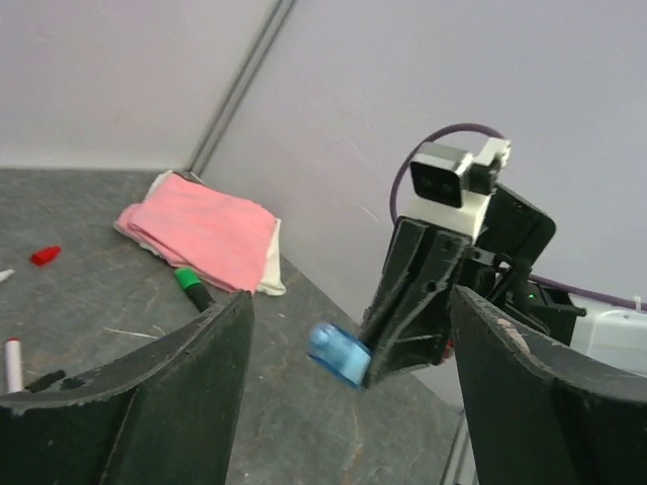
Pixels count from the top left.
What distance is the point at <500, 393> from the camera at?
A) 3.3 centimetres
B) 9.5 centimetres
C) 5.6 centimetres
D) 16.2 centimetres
B) 9.5 centimetres
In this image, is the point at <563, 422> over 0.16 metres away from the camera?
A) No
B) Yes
A) No
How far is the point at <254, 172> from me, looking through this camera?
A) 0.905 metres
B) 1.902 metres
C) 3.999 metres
A) 0.905 metres
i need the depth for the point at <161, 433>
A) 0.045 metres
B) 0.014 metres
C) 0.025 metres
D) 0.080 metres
D) 0.080 metres
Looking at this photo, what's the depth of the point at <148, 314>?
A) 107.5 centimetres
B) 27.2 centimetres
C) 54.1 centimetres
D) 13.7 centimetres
C) 54.1 centimetres
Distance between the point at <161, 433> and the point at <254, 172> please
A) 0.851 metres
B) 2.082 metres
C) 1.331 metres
A) 0.851 metres
